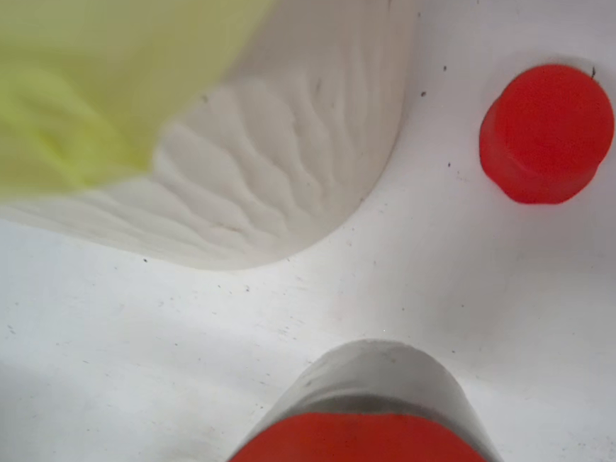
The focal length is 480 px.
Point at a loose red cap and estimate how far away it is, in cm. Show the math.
Pixel: (546, 132)
Opposite edges: (493, 102), (599, 166)
Apparent span = √((599 − 493)² + (166 − 102)²) = 124 px
Real span ≈ 6.6 cm
Depth = focal length × real span ÷ apparent span = 480 × 6.6 ÷ 124 = 25.5 cm
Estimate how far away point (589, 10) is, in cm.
30.1
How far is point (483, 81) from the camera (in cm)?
29.9
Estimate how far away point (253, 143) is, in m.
0.130
